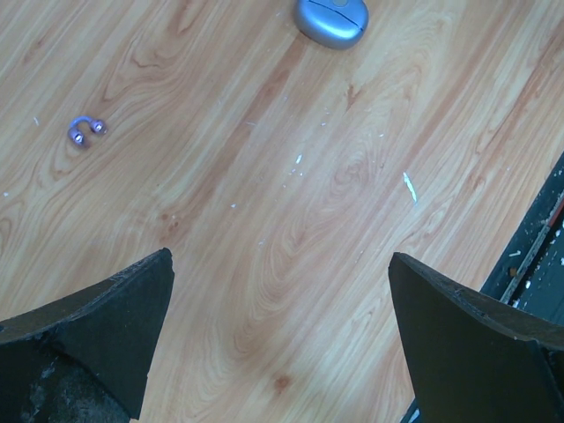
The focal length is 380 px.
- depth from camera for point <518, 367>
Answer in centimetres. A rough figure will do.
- Roughly 7 cm.
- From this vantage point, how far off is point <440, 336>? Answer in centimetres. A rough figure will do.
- Roughly 10 cm.
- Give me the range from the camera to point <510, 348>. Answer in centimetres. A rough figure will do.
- Roughly 7 cm.
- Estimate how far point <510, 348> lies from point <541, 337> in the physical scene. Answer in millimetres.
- Roughly 7 mm.
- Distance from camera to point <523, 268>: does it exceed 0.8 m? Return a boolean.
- False
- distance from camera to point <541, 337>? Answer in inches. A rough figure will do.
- Roughly 3 in.
